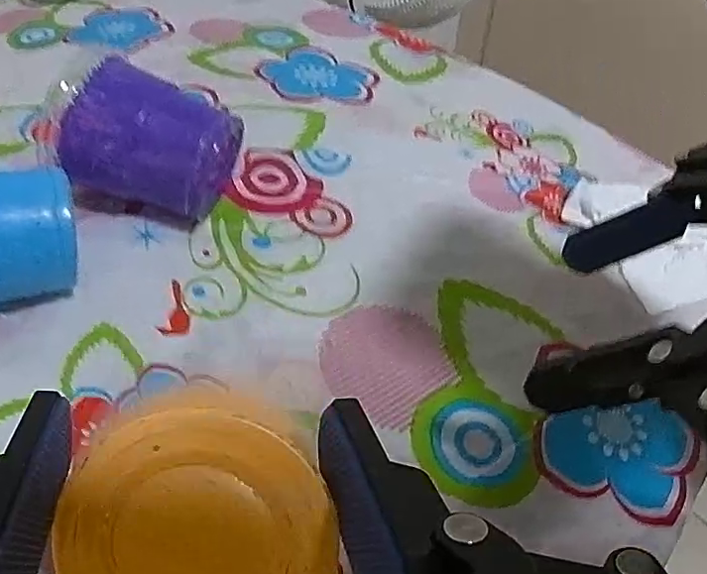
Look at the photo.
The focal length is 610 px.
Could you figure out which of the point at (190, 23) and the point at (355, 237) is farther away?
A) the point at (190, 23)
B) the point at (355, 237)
A
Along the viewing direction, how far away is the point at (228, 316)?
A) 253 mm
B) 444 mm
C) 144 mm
A
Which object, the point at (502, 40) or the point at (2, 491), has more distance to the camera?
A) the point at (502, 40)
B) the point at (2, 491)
A
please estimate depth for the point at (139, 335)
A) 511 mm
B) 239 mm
B
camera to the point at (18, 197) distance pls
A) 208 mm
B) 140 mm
A
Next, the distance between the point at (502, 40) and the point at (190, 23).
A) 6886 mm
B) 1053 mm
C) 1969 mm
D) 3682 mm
B
